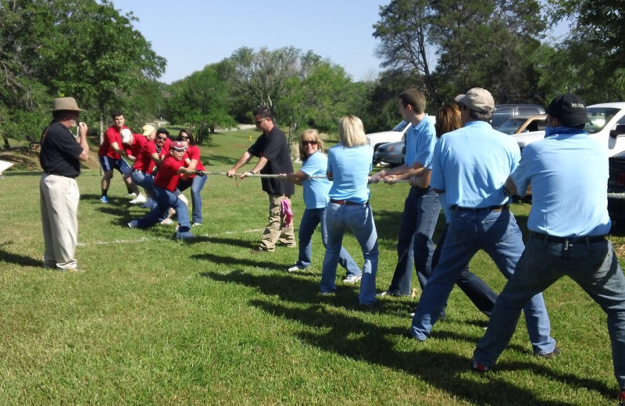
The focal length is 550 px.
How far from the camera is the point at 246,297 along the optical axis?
5812mm

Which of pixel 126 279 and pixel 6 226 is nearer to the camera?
pixel 126 279

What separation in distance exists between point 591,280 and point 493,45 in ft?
149

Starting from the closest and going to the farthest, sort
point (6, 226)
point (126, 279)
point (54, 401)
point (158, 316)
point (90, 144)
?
point (54, 401), point (158, 316), point (126, 279), point (6, 226), point (90, 144)

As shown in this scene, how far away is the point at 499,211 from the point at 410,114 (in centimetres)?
155

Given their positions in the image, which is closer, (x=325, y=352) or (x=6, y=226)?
(x=325, y=352)

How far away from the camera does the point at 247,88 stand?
64.3 metres

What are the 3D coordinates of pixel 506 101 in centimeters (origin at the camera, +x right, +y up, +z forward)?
(1573, 826, 4456)

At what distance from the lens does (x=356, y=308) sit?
5504 millimetres

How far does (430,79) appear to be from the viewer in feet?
154

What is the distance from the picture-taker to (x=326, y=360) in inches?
168

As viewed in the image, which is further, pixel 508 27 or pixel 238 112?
pixel 238 112

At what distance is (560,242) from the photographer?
3.43 metres

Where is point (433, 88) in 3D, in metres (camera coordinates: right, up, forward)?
(10.24, 9.71, 46.66)

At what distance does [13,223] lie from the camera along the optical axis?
10016mm

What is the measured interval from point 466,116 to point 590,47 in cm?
2678

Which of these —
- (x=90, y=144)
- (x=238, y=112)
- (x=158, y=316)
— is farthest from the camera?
(x=238, y=112)

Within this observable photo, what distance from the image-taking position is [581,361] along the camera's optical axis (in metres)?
4.23

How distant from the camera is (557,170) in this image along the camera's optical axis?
344 centimetres

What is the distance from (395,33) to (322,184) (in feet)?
145

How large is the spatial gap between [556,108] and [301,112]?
188 feet

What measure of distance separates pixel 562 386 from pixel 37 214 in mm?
10326

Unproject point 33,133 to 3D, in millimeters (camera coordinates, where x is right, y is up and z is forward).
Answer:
(-14753, 3693, 29047)
